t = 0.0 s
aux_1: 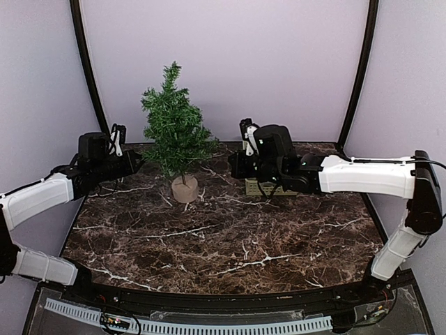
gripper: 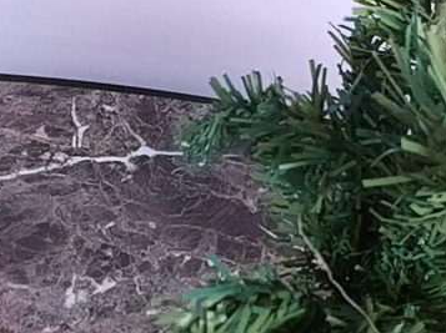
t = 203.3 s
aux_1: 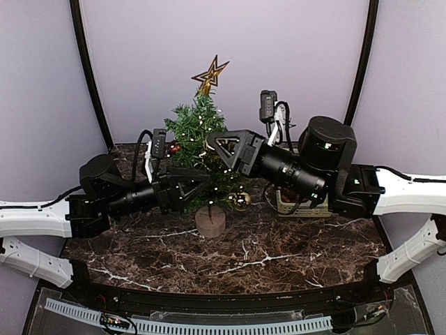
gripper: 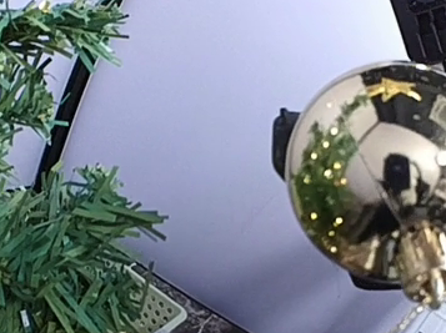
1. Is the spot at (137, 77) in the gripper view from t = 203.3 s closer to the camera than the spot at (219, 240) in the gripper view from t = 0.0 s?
No.
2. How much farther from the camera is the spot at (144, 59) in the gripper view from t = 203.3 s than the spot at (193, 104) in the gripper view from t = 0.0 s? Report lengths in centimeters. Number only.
34.1
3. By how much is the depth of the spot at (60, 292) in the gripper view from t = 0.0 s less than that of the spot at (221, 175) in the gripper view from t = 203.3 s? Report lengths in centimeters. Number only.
49.4
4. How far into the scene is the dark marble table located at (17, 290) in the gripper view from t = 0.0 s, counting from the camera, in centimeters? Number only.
28.3
